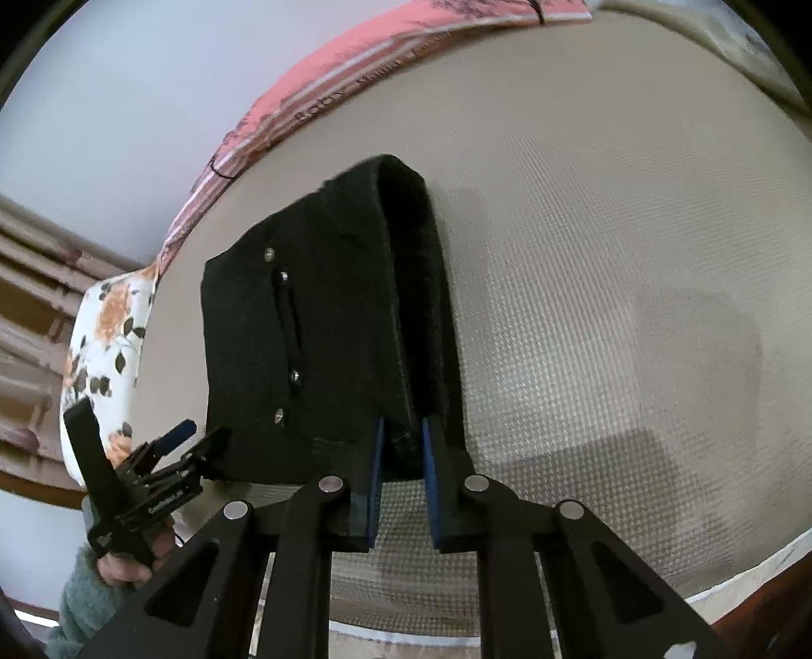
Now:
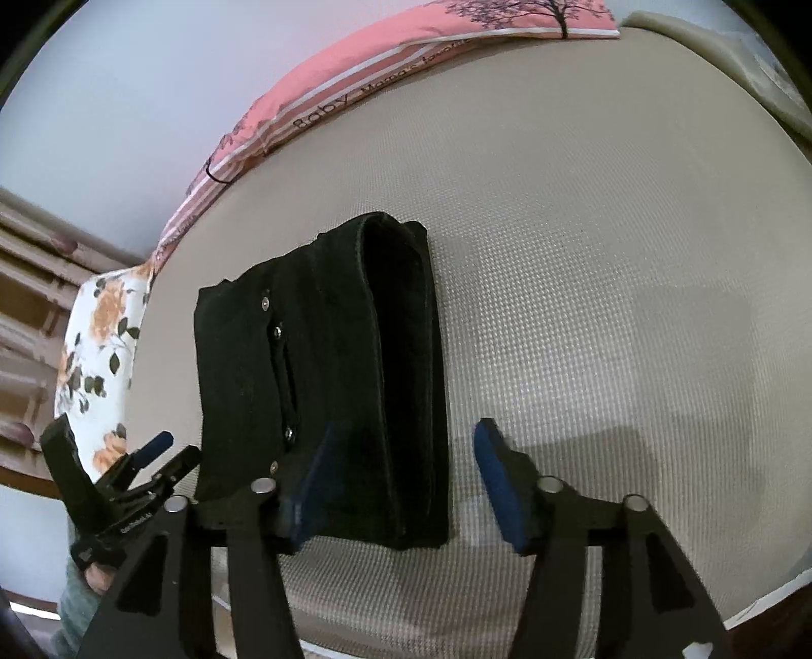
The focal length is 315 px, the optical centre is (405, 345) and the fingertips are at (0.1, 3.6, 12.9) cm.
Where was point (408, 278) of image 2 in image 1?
[422, 219]
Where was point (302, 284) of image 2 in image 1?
[309, 230]
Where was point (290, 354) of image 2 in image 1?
[296, 300]
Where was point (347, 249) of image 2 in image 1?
[362, 185]
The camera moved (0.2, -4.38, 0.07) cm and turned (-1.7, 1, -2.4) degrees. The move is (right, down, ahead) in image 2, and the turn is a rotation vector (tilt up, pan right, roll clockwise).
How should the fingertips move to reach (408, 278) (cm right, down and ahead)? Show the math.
Match in image 1: (422, 219)
Lens distortion: too large to triangulate
Estimated depth ≈ 16.9 cm
Right of the camera = (x - centre x) · depth / focal length = (408 - 405) · 16.9 / 315 = 0.2 cm
Down from the camera = (y - centre y) · depth / focal length = (278 - 345) · 16.9 / 315 = -3.6 cm
Offset = (right, down, depth) - fingertips = (0.2, -3.6, 16.9) - (0.1, 3.6, 12.9) = (0.1, -7.2, 4.0) cm
Between the fingers? no
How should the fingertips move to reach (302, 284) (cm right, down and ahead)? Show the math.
Match in image 1: (309, 230)
Lens distortion: too large to triangulate
Estimated depth ≈ 17.1 cm
Right of the camera ≈ -5.9 cm
Down from the camera ≈ -3.5 cm
Offset = (right, down, depth) - fingertips = (-5.9, -3.5, 17.1) - (0.1, 3.6, 12.9) = (-6.0, -7.1, 4.2) cm
Between the fingers? no
